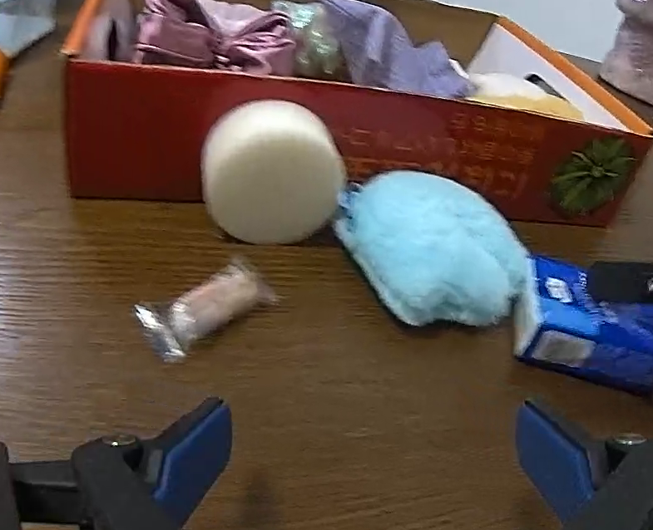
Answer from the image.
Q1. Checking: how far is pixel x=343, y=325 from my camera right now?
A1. 0.253 meters

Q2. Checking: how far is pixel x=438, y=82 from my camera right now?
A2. 0.466 meters

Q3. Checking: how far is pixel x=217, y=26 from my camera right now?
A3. 0.388 meters

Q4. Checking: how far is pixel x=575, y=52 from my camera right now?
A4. 1.121 meters

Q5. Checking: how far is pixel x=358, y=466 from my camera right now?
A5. 0.199 meters

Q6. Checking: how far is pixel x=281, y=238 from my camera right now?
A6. 0.282 meters

